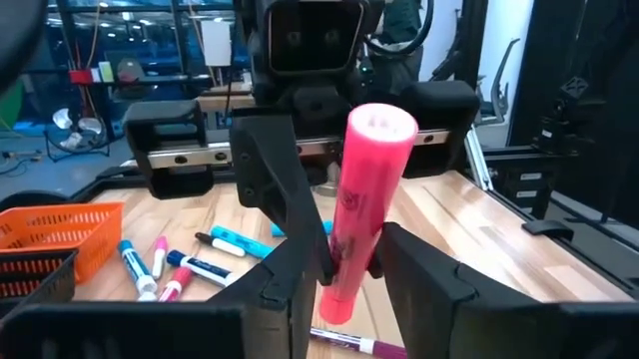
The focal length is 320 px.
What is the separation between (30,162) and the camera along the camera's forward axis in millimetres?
3428

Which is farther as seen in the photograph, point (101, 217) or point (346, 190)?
point (101, 217)

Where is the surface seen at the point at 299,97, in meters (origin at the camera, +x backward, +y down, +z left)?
(-0.174, -0.046, 0.012)

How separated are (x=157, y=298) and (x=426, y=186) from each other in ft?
1.559

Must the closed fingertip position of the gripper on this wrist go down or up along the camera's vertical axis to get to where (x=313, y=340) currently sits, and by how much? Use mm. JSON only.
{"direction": "down", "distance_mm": 125}

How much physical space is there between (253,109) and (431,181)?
1.733 feet

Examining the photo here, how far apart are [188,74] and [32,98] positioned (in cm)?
183.6

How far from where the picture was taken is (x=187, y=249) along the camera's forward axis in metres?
0.433

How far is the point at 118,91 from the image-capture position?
3633 mm

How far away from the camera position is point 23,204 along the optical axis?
50.3cm

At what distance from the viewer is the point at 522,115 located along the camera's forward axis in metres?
2.668

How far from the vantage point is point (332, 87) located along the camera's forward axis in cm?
17.9

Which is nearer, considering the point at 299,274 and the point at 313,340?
the point at 299,274

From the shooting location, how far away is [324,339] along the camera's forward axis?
28.8cm

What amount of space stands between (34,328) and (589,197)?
111.10 inches

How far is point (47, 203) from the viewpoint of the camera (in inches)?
20.14

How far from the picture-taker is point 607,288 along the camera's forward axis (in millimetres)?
345

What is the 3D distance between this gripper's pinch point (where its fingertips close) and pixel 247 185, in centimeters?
8.2

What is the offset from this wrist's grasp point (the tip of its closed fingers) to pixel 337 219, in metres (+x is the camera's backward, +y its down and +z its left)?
(0.000, -0.006, 0.005)

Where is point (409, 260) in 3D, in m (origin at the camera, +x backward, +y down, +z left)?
(-0.080, 0.019, -0.022)

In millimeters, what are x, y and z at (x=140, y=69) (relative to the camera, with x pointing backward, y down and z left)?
(-3605, -1274, 2039)

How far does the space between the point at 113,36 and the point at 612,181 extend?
15.357ft

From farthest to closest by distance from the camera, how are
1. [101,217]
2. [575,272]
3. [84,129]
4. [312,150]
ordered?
[84,129] → [101,217] → [575,272] → [312,150]

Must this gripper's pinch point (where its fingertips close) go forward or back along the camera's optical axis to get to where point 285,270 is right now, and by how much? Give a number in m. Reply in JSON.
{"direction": "back", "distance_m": 0.039}

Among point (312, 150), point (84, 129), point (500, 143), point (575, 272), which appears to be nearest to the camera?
point (312, 150)

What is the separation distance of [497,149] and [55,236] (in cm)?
83.9

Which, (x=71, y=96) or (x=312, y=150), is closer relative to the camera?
(x=312, y=150)
